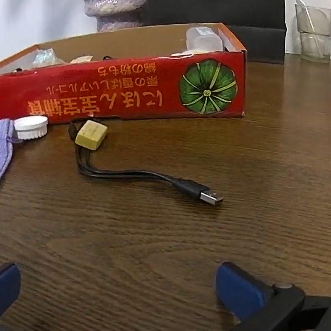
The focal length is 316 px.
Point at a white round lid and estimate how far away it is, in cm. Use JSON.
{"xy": [30, 125], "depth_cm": 31.8}
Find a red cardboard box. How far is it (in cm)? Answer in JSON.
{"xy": [110, 90], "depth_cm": 31.3}
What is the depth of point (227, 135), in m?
0.280
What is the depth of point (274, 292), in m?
0.087
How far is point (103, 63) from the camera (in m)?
0.297
